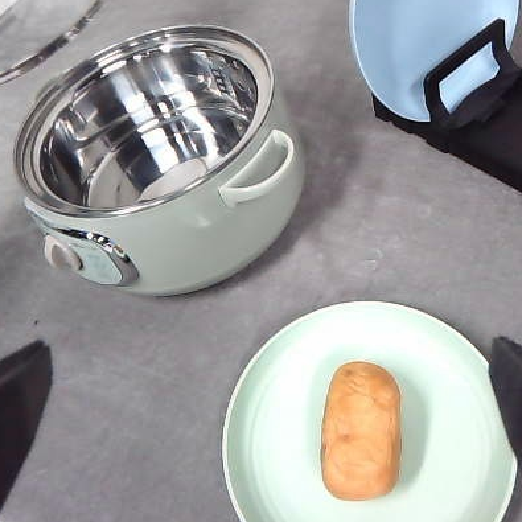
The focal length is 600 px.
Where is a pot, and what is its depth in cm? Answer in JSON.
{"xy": [160, 151], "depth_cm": 62.0}
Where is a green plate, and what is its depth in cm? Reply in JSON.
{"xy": [457, 464], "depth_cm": 40.1}
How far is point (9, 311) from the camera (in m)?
0.593
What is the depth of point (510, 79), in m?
0.587
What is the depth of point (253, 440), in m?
0.442
